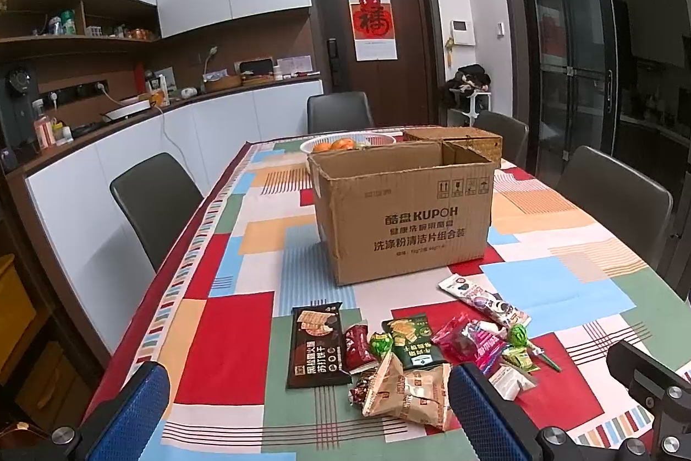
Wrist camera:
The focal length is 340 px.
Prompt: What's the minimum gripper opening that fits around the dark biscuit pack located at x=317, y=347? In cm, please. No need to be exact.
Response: Approx. 6cm

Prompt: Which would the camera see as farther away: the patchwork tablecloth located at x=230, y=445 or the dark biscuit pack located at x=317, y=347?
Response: The dark biscuit pack

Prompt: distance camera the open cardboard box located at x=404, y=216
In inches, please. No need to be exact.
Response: Approx. 16in

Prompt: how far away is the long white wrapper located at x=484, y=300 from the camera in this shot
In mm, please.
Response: Approx. 381mm

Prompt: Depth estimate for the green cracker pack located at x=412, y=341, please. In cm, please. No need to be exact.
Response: Approx. 35cm

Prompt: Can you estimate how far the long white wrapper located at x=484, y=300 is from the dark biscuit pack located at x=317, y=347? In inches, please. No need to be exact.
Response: Approx. 9in

